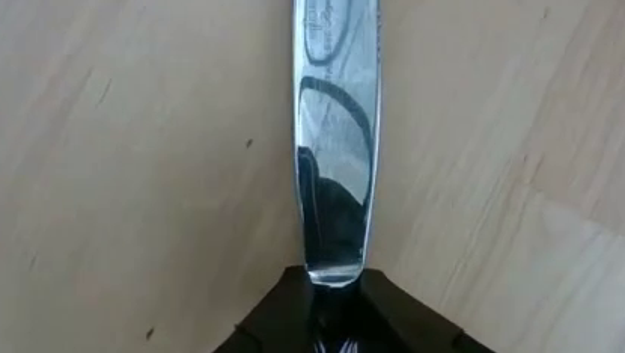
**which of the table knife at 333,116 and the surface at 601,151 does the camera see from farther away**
the surface at 601,151

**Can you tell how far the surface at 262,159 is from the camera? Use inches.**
4.2 in

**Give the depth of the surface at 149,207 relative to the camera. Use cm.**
10.2 cm

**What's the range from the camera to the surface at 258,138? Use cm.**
10.7 cm

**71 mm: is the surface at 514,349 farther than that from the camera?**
yes

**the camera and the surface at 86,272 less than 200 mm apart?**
yes

